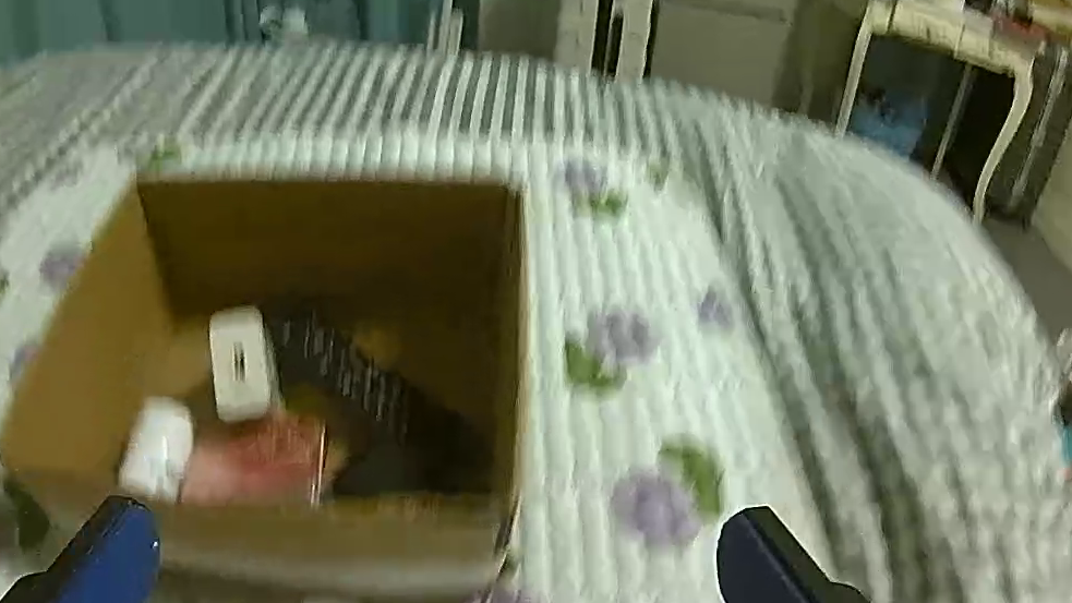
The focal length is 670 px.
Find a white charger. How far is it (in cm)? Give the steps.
Location: (242, 360)
Edge pixels: (233, 310), (250, 420)
Size in pixels = √((250 − 233)² + (420 − 310)²) = 111 px
Actual size ≈ 5.8 cm
Distance from the camera = focal length × actual size ÷ size in pixels = 670 × 5.8 ÷ 111 = 35.0 cm
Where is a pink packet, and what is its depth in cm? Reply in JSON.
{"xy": [256, 463], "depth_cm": 32.3}
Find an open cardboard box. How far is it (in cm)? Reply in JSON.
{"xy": [82, 363], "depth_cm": 30.5}
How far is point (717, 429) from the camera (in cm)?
34.6
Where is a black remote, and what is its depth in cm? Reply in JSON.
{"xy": [354, 363], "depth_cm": 37.7}
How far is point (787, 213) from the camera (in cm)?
48.8
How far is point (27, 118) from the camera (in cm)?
57.3
